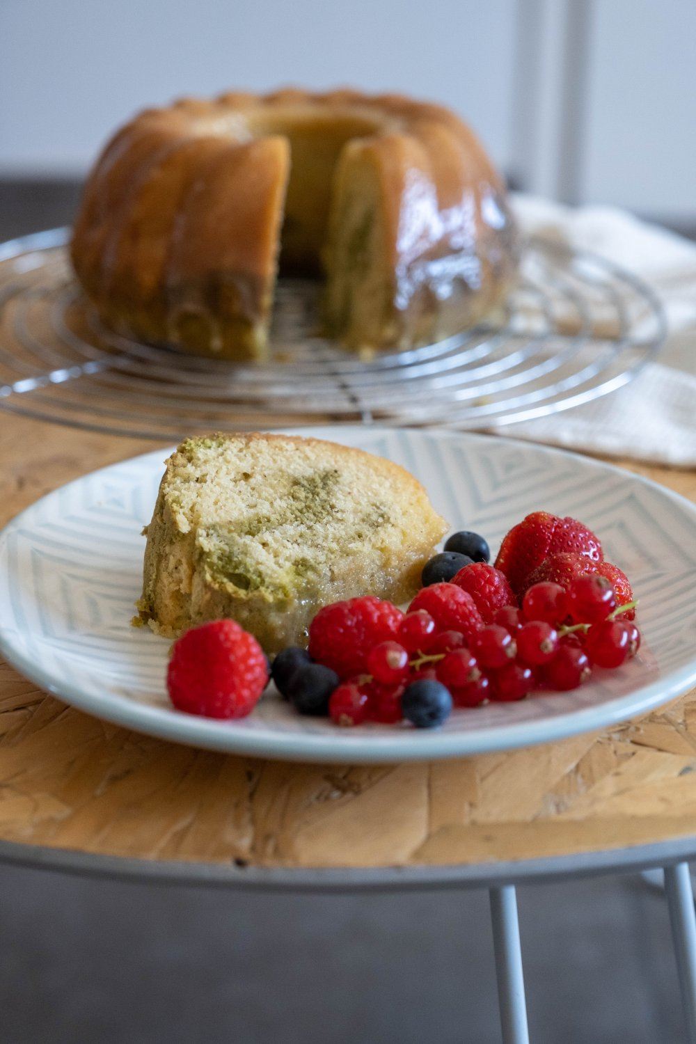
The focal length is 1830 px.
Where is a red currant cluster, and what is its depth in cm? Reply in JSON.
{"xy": [495, 653], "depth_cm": 47.3}
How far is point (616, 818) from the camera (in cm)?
46.4
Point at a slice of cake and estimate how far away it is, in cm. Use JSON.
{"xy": [280, 534], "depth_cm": 52.6}
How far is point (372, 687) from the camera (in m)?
0.47
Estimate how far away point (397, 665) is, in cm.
46.7
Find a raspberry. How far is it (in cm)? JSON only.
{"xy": [543, 545], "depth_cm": 52.5}
